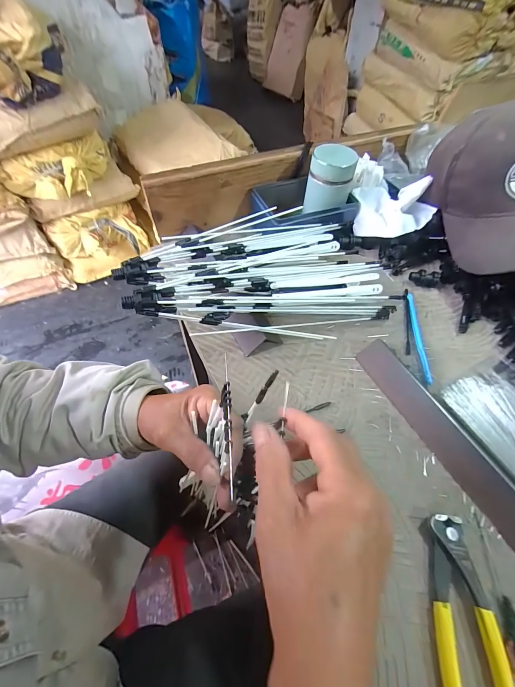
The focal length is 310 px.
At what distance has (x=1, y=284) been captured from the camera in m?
1.389

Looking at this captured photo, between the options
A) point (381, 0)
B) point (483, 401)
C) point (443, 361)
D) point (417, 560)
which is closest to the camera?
point (417, 560)

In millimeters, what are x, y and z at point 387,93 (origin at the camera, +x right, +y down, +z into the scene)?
(826, -1584, 1967)

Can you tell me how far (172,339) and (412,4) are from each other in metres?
2.239

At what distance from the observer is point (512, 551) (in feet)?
0.882

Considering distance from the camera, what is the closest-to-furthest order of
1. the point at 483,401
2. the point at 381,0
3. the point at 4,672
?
1. the point at 4,672
2. the point at 483,401
3. the point at 381,0

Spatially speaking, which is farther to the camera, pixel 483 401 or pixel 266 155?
pixel 266 155

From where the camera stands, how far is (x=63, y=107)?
117.9cm

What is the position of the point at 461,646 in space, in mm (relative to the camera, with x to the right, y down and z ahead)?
(153, 227, 233)

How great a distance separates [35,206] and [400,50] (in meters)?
2.096

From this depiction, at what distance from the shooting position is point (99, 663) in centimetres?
30.9

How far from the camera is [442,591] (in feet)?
0.814

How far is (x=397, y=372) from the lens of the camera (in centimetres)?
35.1

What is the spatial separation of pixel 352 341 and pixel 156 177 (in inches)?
13.43

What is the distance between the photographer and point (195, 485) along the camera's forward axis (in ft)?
1.255

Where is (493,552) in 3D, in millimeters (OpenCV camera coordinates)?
(204, 181, 269)

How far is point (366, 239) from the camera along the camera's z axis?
49.2 cm

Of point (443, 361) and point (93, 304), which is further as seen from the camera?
point (93, 304)

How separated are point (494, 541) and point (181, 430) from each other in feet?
0.952

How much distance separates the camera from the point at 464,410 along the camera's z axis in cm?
33.5

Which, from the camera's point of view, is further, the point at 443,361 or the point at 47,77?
the point at 47,77

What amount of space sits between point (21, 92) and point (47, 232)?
1.699 feet

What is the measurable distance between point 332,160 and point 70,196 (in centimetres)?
129.8
